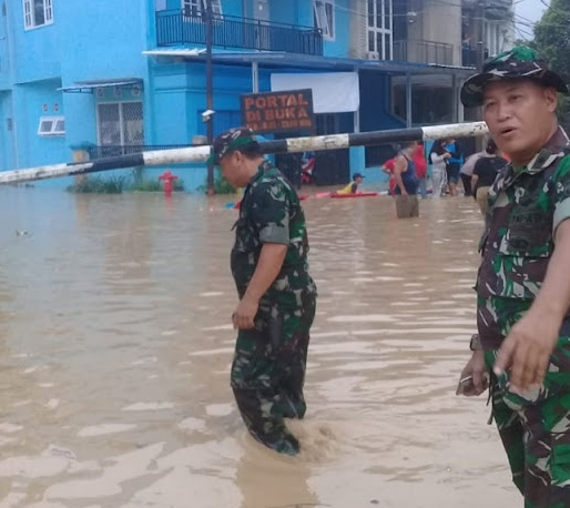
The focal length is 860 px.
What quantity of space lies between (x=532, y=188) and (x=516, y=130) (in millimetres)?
168

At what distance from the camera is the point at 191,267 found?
375 inches

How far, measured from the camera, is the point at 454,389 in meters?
4.97

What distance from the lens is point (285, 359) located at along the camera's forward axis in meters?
3.92

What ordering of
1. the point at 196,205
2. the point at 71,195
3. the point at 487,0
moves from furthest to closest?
1. the point at 487,0
2. the point at 71,195
3. the point at 196,205

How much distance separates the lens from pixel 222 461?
4001 mm

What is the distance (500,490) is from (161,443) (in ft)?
5.40

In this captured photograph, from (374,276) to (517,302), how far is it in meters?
6.29

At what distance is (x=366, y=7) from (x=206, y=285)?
2341 cm

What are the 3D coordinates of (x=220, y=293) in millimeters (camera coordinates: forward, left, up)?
(7893, 599, -363)

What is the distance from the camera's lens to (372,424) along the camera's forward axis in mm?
4428

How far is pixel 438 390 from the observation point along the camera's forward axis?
4912 mm

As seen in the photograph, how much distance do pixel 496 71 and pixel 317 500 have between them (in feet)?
6.57

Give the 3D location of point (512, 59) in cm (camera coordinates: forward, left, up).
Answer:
(236, -63, 54)

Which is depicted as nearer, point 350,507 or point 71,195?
point 350,507

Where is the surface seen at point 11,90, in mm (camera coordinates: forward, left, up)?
(28257, 9090, 5440)

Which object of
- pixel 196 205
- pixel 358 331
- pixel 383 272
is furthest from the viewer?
pixel 196 205

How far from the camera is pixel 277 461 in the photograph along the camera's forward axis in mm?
3963

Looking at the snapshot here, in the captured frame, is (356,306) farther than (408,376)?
Yes

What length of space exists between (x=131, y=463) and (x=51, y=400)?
1.08 metres

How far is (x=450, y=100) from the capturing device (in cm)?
3377

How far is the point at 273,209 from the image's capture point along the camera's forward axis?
3759 millimetres

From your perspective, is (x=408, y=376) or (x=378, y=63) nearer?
(x=408, y=376)
